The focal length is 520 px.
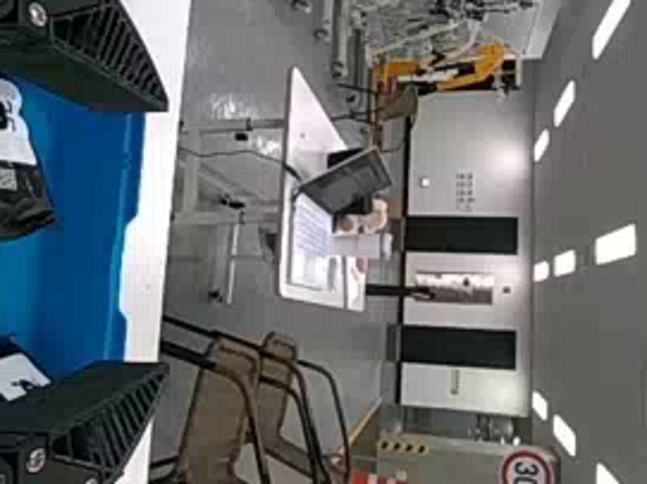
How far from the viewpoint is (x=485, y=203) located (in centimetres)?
895.3

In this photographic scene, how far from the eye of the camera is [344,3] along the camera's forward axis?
4.623m

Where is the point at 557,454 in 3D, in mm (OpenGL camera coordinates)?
(3460, -3143, -7500)

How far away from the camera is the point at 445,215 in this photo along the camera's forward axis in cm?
917.1

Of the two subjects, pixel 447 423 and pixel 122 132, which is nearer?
pixel 122 132

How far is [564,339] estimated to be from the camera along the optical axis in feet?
23.410

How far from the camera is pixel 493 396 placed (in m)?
9.547

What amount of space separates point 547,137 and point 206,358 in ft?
27.078

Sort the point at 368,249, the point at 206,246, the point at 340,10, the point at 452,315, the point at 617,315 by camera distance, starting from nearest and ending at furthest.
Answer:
the point at 368,249, the point at 206,246, the point at 340,10, the point at 617,315, the point at 452,315

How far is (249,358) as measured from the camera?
1.785 meters

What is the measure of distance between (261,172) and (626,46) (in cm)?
401.3

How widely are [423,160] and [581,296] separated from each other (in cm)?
377.4

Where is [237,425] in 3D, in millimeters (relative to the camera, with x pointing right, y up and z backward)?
(-282, -608, -1737)

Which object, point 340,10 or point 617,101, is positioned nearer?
point 340,10

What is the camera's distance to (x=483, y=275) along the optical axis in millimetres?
9228

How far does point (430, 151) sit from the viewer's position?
9.043 meters

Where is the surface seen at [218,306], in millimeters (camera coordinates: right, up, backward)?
(-504, -311, -2545)

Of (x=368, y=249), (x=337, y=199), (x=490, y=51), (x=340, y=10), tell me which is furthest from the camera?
(x=490, y=51)

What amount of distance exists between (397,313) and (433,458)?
2780 millimetres

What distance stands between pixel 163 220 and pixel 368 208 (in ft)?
3.660

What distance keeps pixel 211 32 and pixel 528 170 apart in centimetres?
743.4

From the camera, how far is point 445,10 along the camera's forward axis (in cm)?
417.2
